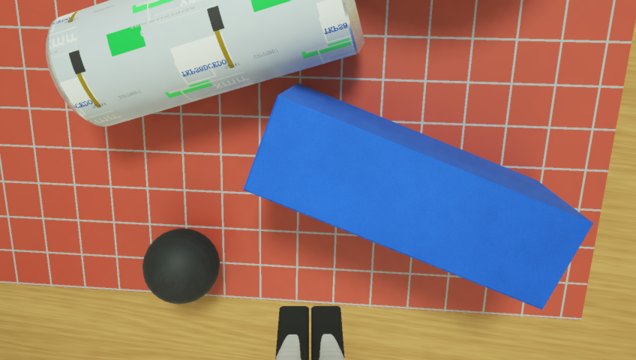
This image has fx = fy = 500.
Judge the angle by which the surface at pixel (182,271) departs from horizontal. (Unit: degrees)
25 deg

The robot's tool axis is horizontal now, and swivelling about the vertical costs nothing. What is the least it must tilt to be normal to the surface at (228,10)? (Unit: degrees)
82 deg

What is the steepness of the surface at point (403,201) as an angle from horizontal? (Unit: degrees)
0 deg

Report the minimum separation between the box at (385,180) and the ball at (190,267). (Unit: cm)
5.3 centimetres

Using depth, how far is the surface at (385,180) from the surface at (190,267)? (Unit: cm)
11.3 centimetres

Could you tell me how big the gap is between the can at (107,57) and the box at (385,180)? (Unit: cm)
0.6 centimetres

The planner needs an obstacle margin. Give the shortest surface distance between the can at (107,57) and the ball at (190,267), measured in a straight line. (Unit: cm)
6.1 centimetres

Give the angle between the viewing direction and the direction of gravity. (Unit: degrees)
16 deg

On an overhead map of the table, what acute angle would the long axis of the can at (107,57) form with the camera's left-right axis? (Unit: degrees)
16 deg

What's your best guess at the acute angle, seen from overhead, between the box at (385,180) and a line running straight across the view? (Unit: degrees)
21 deg

